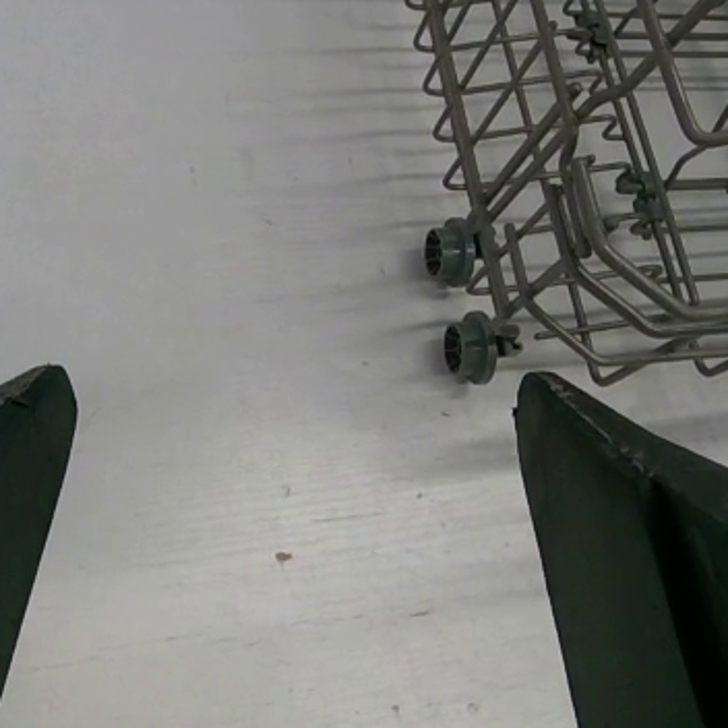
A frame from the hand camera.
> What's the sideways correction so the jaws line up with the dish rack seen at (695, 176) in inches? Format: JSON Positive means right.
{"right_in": 9.0}
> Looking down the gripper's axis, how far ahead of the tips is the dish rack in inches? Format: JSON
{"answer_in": 11.0}
